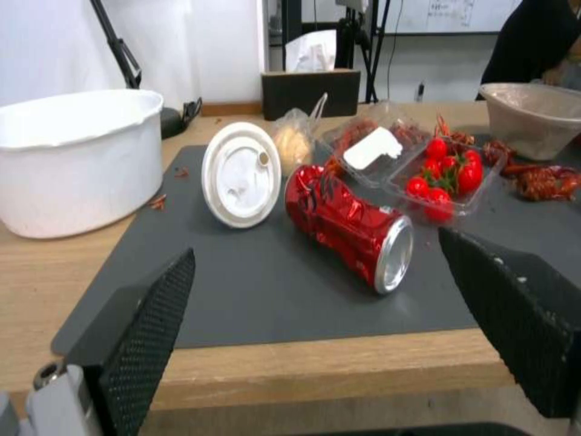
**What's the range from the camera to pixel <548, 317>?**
roughly 0.069 meters

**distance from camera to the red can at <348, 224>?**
roughly 0.268 meters

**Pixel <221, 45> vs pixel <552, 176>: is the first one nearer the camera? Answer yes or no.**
no

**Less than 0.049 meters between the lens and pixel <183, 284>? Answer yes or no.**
no

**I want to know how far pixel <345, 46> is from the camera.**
roughly 2.120 meters

